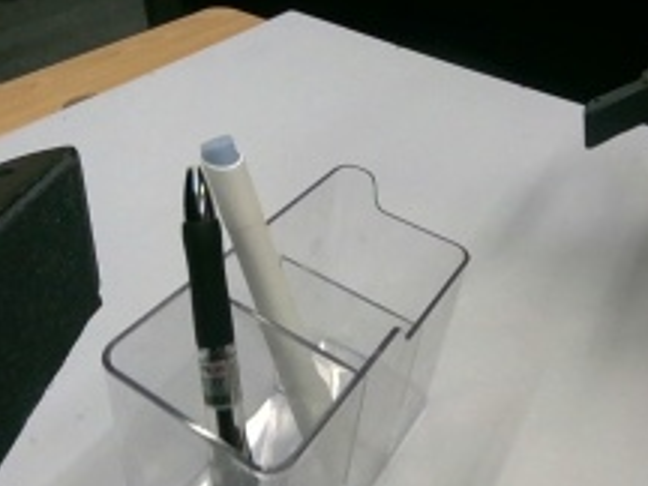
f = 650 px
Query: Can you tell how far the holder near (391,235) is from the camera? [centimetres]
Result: 26.3
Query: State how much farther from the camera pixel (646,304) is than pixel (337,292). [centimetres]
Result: 12.9
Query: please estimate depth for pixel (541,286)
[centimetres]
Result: 37.4
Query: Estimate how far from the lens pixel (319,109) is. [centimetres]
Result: 51.5
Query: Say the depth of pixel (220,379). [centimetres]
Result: 20.0
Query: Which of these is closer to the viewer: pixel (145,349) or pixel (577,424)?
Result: pixel (145,349)
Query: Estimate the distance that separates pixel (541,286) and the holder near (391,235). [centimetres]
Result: 15.1
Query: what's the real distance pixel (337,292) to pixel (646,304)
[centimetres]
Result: 22.1
